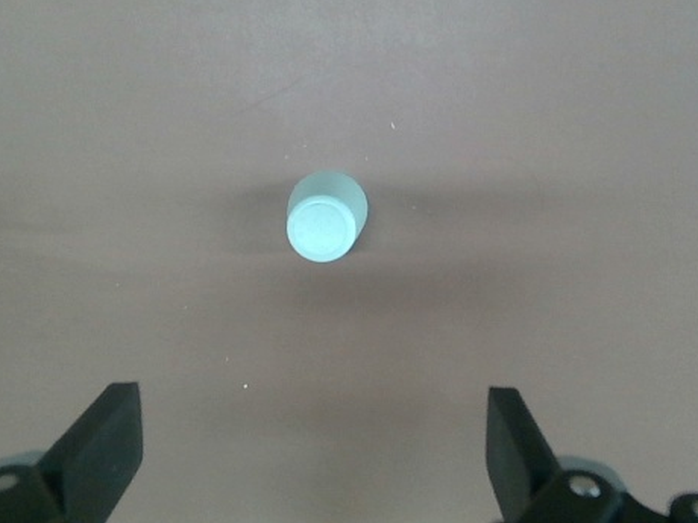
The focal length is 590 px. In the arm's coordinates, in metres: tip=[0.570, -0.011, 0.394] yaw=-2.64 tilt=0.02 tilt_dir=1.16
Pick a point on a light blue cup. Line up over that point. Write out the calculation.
Light blue cup: at (326, 203)
Going straight down, the gripper lands at: (348, 210)
Gap right in the image ≈ -0.017 m
Gap up in the image ≈ 0.006 m
Image right, in the arm's axes = (cos(yaw), sin(yaw)) = (cos(-2.64), sin(-2.64)) = (-0.877, -0.481)
Image up, in the arm's axes = (-sin(yaw), cos(yaw)) = (0.481, -0.877)
Move = gap right * image right + gap up * image up = -0.017 * (-0.877, -0.481) + 0.006 * (0.481, -0.877) = (0.018, 0.003) m
New position = tip + move = (0.570, -0.011) + (0.018, 0.003) = (0.588, -0.008) m
Distance to move = sqrt(0.018^2 + 0.003^2) = 0.018 m
Lined up to begin with (within 0.02 m)? 0.018 < 0.02, so yes
